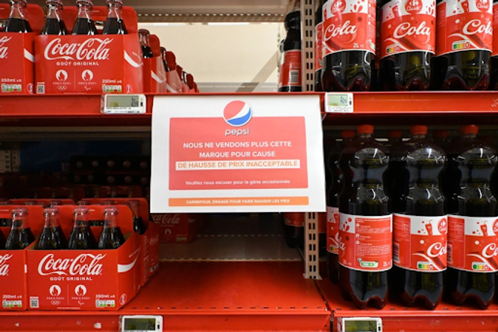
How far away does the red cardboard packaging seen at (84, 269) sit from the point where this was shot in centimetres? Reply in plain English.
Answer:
The red cardboard packaging seen at (84, 269) lies at roughly 63.0 cm from the camera.
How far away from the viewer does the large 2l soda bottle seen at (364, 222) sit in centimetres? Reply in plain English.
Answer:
Along the camera's viewing axis, the large 2l soda bottle seen at (364, 222) is 63.9 cm out.
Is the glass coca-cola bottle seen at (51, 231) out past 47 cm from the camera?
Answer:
yes
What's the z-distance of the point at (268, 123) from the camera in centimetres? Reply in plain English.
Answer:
The camera is separated from the point at (268, 123) by 63.0 cm.
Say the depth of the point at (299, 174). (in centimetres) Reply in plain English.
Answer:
The z-distance from the camera to the point at (299, 174) is 61.5 cm.
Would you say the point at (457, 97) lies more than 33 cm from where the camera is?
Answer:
yes
